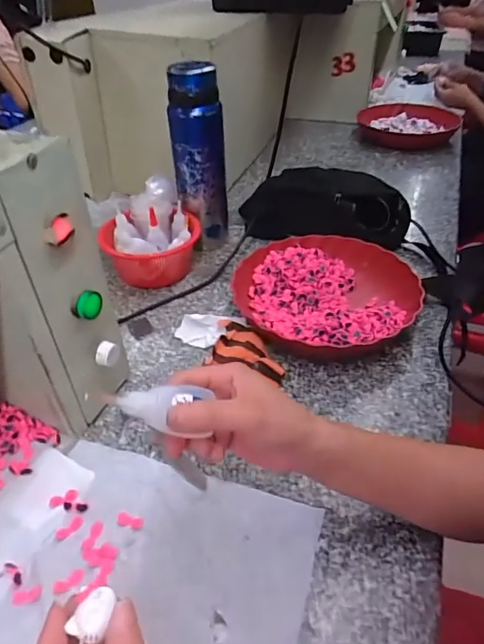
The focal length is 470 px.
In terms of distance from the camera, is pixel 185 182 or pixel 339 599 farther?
pixel 185 182

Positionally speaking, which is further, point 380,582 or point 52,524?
point 52,524

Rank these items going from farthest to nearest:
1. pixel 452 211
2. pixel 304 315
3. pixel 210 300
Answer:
pixel 452 211 → pixel 210 300 → pixel 304 315

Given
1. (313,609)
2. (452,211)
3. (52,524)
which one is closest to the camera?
(313,609)

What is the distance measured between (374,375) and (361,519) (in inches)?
7.36

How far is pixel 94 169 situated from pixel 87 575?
956 millimetres

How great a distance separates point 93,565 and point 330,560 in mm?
201

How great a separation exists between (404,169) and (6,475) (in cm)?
98.9

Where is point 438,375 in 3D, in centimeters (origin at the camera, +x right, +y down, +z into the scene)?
(23.5, 6.4, 55.9)

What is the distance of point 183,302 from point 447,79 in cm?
114.3

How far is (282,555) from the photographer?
0.40 metres

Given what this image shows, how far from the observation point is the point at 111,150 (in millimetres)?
1081

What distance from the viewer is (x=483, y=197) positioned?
1.46 metres

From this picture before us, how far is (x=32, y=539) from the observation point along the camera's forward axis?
0.41m

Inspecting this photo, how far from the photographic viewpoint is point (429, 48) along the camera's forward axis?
6.321 ft

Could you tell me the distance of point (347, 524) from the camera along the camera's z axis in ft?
1.38

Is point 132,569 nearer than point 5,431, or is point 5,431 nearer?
point 132,569

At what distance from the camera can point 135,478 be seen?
46.1cm

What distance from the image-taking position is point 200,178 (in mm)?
711

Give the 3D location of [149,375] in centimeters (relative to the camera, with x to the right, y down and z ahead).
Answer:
(-11.2, 6.6, 57.1)

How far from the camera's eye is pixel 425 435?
19.44 inches

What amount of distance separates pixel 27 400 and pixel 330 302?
39.9 cm

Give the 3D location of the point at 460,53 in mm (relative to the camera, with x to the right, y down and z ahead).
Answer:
(937, -1153, 2010)
